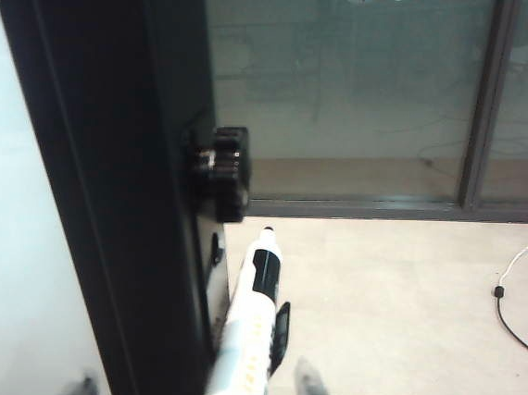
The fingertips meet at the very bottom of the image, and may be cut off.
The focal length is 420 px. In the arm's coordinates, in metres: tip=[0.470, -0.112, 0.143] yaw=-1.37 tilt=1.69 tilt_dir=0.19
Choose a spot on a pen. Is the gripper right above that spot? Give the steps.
Pen: pixel (245, 346)
Spot straight below the gripper: (197, 384)
Error right in the picture ~ 0.010 m
Error up in the picture ~ 0.011 m
Picture right, in the arm's axes = (cos(yaw), sin(yaw)) = (cos(-1.37), sin(-1.37)) = (0.199, -0.980)
Picture up, in the arm's axes = (-sin(yaw), cos(yaw)) = (0.980, 0.199)
Move = error right * picture right + error up * picture up = 0.010 * (0.199, -0.980) + 0.011 * (0.980, 0.199) = (0.013, -0.008) m
New position = tip + move = (0.470, -0.112) + (0.013, -0.008) = (0.483, -0.120) m
Distance to move = sqrt(0.013**2 + (-0.008)**2) = 0.015 m
Lined up (within 0.02 m)? 0.015 < 0.02, so yes
